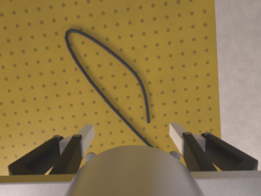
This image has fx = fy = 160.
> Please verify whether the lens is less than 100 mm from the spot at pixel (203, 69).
No.
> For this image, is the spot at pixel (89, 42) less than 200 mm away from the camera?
No.
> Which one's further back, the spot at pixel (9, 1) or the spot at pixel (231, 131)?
That's the spot at pixel (231, 131).
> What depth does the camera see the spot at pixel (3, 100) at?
Around 278 mm.
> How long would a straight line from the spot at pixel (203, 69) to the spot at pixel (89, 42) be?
Best guess: 191 mm.
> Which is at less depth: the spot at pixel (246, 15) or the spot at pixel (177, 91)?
Should be the spot at pixel (177, 91).
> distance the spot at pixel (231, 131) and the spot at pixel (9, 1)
Around 1120 mm.
